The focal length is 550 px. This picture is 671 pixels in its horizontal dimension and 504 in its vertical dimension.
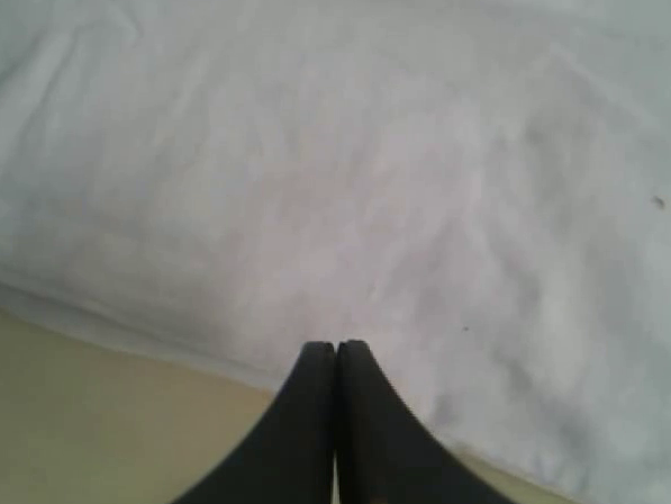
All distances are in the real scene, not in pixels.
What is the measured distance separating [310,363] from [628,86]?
0.12 meters

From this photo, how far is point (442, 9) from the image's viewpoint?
0.16 metres

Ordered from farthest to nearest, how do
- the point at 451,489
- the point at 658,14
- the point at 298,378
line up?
the point at 658,14
the point at 298,378
the point at 451,489

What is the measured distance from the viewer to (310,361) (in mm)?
104

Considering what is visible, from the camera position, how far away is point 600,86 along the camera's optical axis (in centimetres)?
15.4

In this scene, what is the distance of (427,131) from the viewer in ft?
0.53

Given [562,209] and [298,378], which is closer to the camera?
[298,378]

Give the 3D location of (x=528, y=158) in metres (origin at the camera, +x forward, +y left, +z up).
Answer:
(0.156, -0.054, 0.027)

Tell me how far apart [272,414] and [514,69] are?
0.12m

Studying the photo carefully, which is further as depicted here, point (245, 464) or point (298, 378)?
point (298, 378)

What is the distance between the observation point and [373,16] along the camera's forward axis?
16.2 centimetres

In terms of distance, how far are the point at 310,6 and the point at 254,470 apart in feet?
0.45

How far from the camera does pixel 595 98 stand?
15.5 cm

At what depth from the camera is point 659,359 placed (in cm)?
15.2

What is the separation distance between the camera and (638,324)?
6.00 inches

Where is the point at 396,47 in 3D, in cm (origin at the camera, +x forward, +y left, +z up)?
(16.1, -1.8, 6.0)

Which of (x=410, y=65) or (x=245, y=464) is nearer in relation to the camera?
(x=245, y=464)

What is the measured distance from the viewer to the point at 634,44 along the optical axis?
15.4cm

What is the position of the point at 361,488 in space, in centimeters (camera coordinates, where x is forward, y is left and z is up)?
(6.9, -0.3, -2.9)

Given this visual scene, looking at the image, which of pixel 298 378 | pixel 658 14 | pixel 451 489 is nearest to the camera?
pixel 451 489

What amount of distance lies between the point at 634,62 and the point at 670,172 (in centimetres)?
3.2

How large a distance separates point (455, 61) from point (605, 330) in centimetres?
8.6
